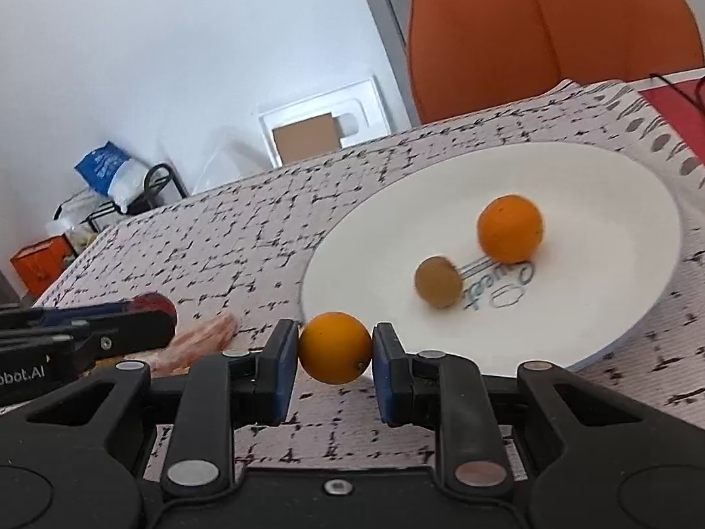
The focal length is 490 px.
If the lens is focused on the brown kiwi-like fruit near (439, 283), should I tell the photographer to turn the focus nearer or farther to sharpen the small orange near (333, 342)? Return JSON.
Answer: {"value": "nearer"}
To crop away whatever lies beyond the brown kiwi-like fruit near (439, 283), on the side opposite the small orange near (333, 342), which edge of the image would you trim, right or left? Return JSON.
Answer: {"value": "right"}
A robot must reject the incorrect claim about distance to the camera. Which does it reject: the brown kiwi-like fruit near (439, 283) is nearer or the small orange near (333, 342) is nearer? Return JSON.
Answer: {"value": "the brown kiwi-like fruit is nearer"}
If the wrist camera were aimed at the small orange near (333, 342), which way should it pan to aim at the brown kiwi-like fruit near (439, 283), left or right? Return JSON.
Answer: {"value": "right"}
